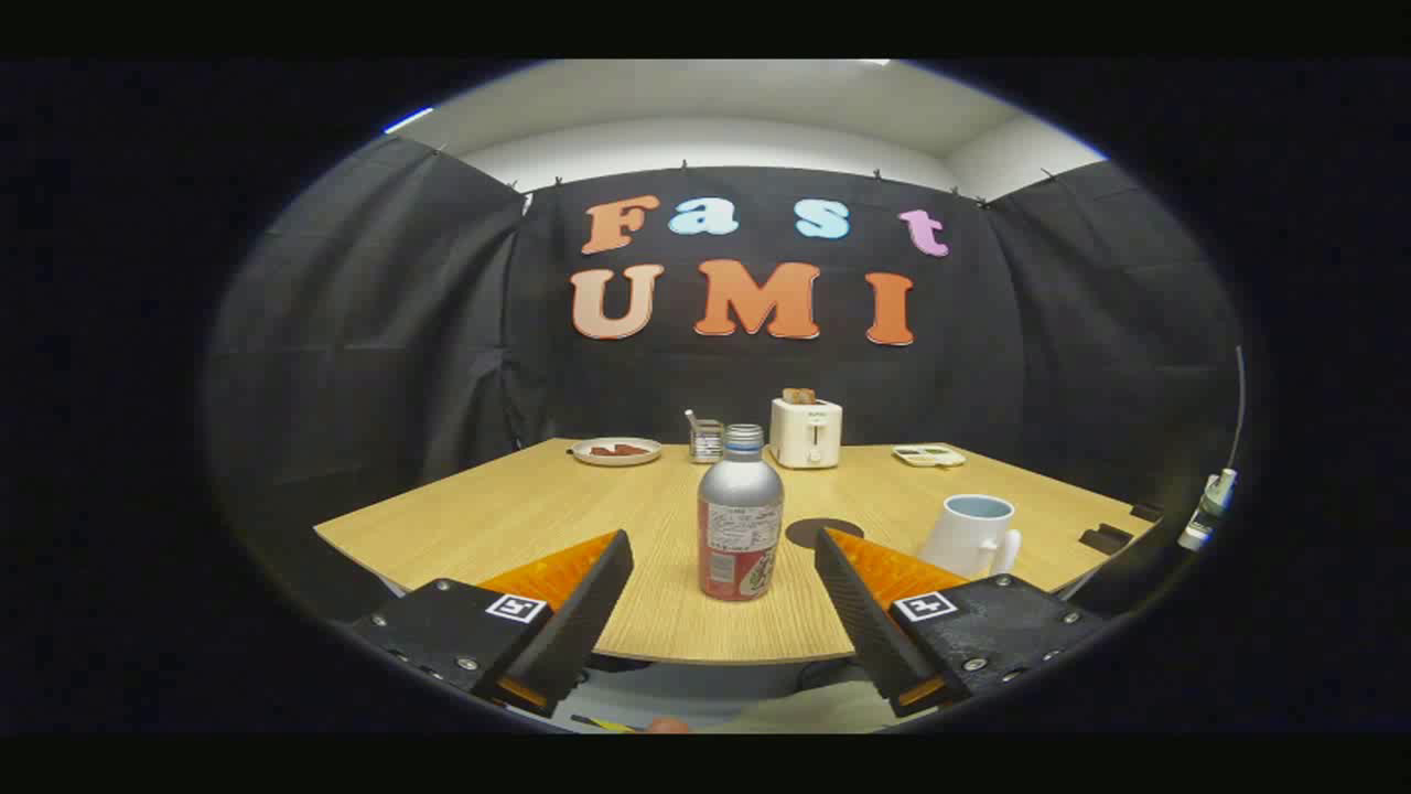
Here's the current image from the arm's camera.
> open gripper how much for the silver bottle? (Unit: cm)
About 5.8 centimetres
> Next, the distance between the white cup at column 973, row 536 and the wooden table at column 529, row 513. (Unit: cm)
About 50.3 centimetres
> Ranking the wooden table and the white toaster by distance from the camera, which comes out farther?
The white toaster
